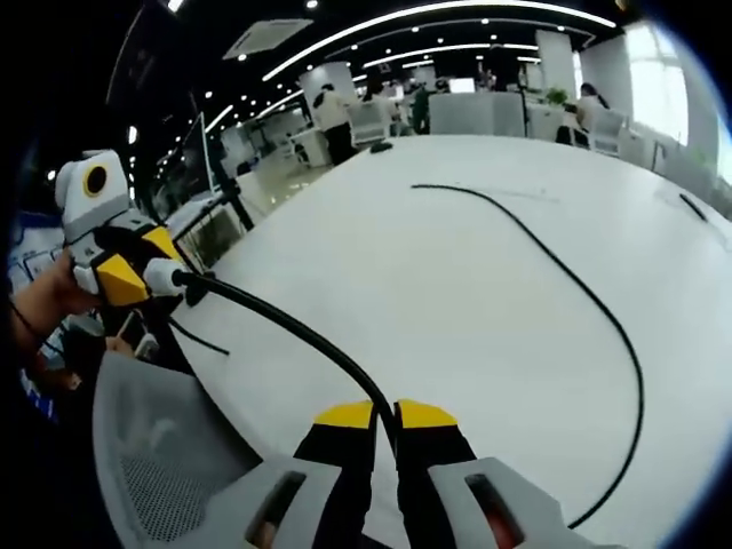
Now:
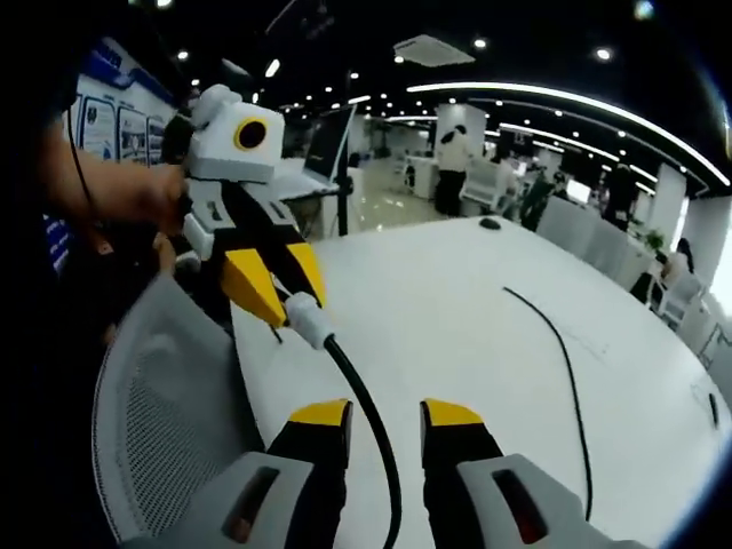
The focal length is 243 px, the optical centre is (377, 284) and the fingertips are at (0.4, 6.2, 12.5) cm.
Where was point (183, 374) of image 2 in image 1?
[161, 427]
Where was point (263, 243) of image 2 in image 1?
[125, 247]
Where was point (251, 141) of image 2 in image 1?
[97, 185]
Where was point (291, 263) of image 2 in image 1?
[146, 246]
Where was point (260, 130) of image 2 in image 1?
[101, 172]
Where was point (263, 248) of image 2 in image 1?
[124, 250]
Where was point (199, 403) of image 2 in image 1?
[187, 446]
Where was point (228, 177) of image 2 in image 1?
[96, 225]
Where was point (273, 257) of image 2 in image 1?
[133, 251]
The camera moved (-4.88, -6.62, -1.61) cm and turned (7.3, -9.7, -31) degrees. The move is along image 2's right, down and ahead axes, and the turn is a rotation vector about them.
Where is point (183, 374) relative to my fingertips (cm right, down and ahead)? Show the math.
Same point in image 1: (161, 427)
Lens distortion: too large to triangulate
Depth by eye ≈ 19.5 cm
Right of the camera ≈ -22.0 cm
Down from the camera ≈ 10.2 cm
From the fingertips = (right, down, depth) - fingertips = (-22.0, 10.2, 19.5) - (0.4, 6.2, 12.5) = (-22.4, 4.0, 7.0) cm
Would closing now pinch that exact spot? no
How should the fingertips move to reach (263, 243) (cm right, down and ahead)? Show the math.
Same point in image 1: (125, 247)
Lens distortion: too large to triangulate
Depth by eye ≈ 15.4 cm
Right of the camera ≈ -7.9 cm
Down from the camera ≈ -2.9 cm
From the fingertips = (right, down, depth) - fingertips = (-7.9, -2.9, 15.4) - (0.4, 6.2, 12.5) = (-8.3, -9.1, 2.9) cm
Would closing now pinch that exact spot? no
